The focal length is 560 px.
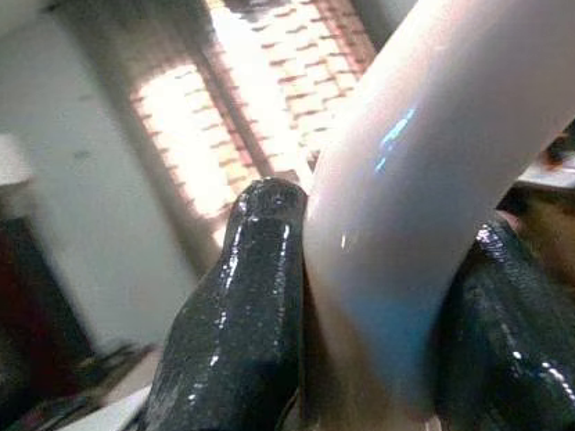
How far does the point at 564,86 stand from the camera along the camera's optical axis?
0.059 meters

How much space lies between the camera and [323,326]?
72mm

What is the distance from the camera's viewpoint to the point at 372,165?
64 mm

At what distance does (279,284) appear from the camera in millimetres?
65

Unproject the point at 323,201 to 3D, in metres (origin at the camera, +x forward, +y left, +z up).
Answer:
(0.070, -0.005, 0.002)

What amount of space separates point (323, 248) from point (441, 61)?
1.02 inches

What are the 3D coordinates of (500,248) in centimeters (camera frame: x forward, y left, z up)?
(6.9, -2.7, -0.4)

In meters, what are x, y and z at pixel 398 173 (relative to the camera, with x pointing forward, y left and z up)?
(0.063, -0.013, 0.005)

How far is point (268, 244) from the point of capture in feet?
0.230

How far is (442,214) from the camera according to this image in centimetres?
6.3

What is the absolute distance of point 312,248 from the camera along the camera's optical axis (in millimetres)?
71

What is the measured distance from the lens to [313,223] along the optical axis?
0.071m

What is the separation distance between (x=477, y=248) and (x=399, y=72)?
0.94 inches

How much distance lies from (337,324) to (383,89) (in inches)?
1.15

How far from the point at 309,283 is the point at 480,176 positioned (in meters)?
0.025

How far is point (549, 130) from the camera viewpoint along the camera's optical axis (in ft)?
0.205
